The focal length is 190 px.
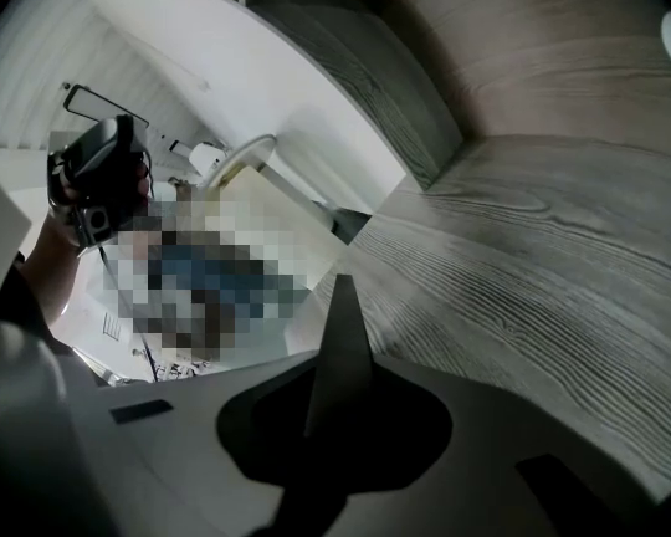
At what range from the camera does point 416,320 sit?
0.538ft

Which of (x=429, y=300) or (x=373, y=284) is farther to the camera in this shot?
(x=373, y=284)

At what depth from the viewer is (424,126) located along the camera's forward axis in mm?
200

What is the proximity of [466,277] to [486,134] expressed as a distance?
0.233 meters

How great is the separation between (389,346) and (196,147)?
4.633 ft

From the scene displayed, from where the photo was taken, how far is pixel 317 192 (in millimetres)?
1577

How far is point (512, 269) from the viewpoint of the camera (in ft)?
0.382

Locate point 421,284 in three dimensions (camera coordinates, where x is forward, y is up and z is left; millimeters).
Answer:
(179, -16, -88)

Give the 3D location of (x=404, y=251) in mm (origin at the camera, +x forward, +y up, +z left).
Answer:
(219, 20, -84)

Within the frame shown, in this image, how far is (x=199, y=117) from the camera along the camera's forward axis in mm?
1915

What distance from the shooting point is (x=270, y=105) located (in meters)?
0.583

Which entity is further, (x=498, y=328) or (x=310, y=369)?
(x=498, y=328)

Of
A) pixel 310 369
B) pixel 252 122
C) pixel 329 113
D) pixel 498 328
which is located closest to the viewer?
pixel 310 369

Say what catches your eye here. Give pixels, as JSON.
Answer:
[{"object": "wood-grain table", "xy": [546, 259]}]

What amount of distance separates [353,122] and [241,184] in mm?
413

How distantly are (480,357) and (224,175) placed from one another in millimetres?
712

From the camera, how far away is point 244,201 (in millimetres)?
592

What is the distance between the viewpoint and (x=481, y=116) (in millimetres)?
170
